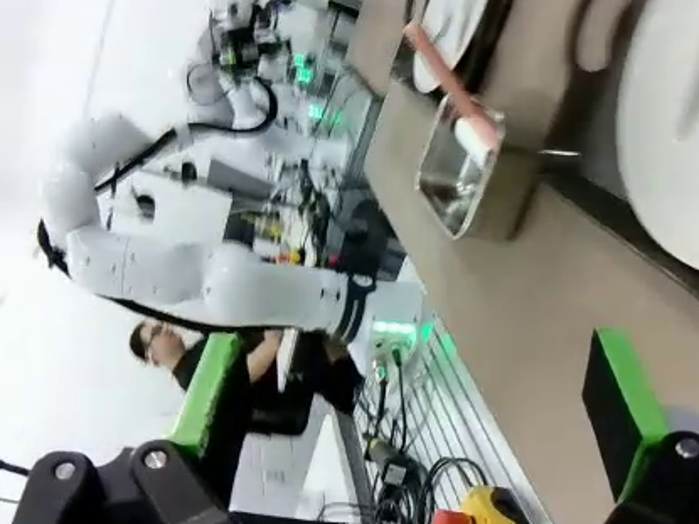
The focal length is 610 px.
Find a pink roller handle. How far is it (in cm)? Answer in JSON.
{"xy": [416, 36], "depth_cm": 55.6}
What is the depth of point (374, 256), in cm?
235.5
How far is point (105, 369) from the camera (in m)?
3.249
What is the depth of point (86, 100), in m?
3.975
